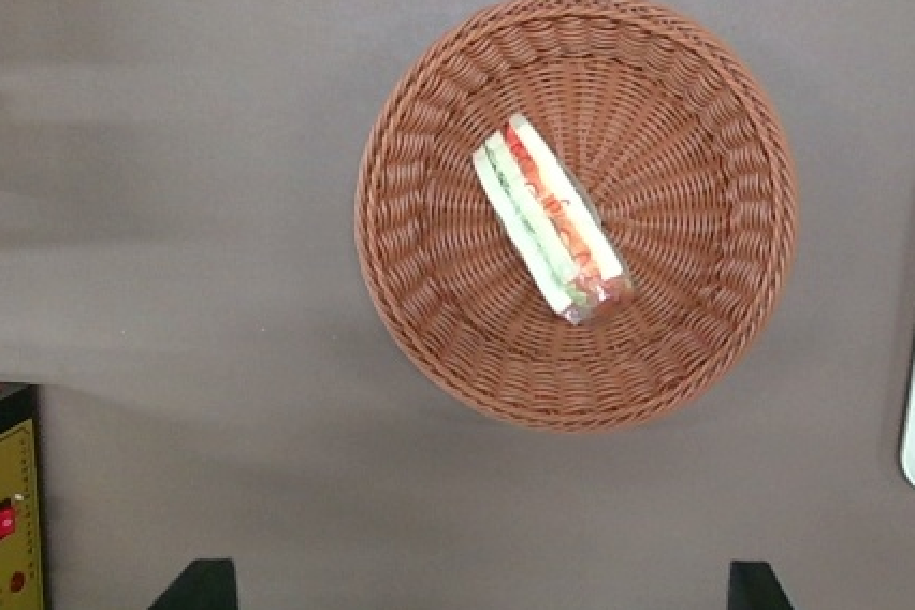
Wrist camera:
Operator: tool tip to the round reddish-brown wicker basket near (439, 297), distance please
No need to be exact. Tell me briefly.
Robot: 448 millimetres.
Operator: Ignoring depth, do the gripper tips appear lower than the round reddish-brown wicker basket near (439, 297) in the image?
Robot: Yes.
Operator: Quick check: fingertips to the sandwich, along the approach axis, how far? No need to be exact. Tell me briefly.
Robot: Looks like 365 millimetres.
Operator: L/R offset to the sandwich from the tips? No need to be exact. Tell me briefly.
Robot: Looks like 13 millimetres to the right.
